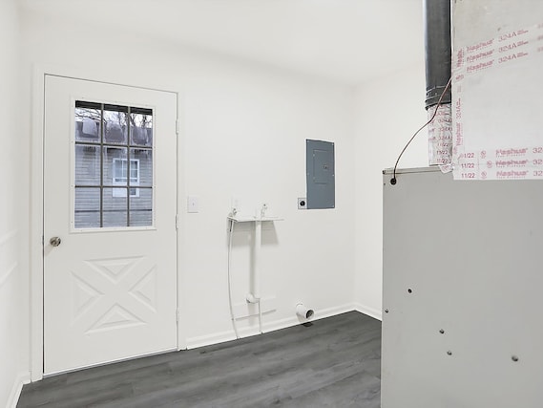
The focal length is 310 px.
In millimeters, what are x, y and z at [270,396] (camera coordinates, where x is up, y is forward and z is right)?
(-1229, 2015, -8)

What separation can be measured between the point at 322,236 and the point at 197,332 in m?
1.56

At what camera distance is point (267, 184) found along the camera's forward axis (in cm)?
298

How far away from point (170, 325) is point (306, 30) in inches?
99.7

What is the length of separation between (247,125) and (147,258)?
144 centimetres

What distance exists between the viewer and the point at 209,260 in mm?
2691

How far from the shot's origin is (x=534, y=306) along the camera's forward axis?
29.7 inches

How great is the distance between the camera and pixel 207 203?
2.67 metres

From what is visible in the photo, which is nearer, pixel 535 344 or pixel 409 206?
pixel 535 344

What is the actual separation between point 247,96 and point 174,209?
1.22 metres

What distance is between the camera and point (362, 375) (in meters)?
2.29

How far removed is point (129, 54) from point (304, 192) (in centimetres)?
196

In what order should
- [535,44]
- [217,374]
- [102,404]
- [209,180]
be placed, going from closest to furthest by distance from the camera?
[535,44]
[102,404]
[217,374]
[209,180]

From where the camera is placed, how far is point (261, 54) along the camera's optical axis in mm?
2770

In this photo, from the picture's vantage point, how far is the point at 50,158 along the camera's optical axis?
6.88 feet

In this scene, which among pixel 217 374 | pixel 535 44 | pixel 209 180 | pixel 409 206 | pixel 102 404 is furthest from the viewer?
pixel 209 180

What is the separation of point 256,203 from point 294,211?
0.45m

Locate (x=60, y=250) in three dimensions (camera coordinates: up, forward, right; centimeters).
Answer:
(-33, 215, -148)

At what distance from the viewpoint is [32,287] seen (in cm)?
205

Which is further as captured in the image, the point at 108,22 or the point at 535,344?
the point at 108,22

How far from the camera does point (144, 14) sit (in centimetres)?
212

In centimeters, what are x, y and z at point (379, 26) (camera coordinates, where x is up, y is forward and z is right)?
(130, 233, 78)
